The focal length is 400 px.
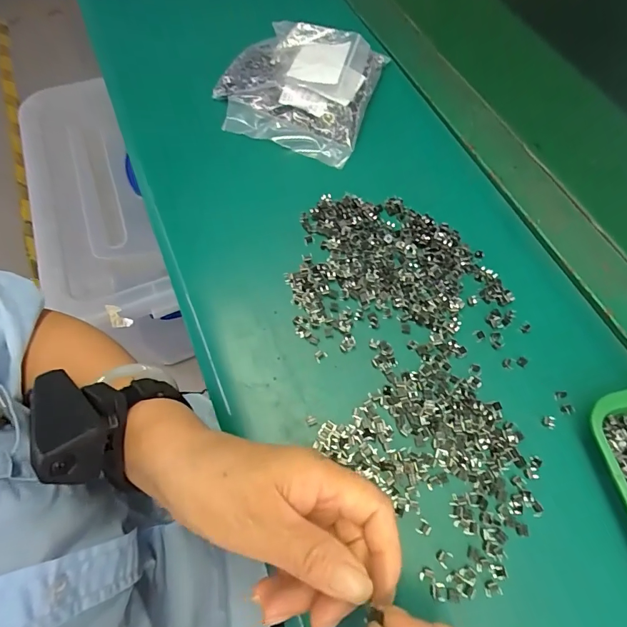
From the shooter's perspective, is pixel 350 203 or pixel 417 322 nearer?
pixel 417 322

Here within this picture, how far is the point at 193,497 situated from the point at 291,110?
1.121ft

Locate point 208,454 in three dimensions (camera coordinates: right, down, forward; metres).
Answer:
(-0.053, 0.071, 0.209)

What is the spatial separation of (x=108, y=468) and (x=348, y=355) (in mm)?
166

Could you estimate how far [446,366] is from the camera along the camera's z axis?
292 millimetres

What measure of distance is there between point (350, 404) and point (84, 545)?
0.555 ft

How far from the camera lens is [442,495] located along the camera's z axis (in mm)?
259

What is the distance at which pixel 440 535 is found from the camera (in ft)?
0.822

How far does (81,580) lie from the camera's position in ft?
0.727

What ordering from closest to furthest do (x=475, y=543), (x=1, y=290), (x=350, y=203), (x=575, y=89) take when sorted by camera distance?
(x=475, y=543) < (x=1, y=290) < (x=350, y=203) < (x=575, y=89)

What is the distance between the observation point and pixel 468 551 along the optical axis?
0.247 metres

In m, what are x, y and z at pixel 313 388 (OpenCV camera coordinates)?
(0.001, 0.053, 0.287)

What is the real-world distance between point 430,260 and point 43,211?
3.594 feet

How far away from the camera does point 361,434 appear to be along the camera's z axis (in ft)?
0.893

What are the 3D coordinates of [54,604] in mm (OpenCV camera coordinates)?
(-123, 138, 205)

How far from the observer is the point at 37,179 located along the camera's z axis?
1.030m

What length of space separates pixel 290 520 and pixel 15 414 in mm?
165

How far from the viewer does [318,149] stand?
0.384m

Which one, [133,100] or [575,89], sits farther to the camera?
[575,89]

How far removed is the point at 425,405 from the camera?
0.280m

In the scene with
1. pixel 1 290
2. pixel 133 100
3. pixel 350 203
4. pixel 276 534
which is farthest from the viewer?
pixel 133 100

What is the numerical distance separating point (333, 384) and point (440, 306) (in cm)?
10.5
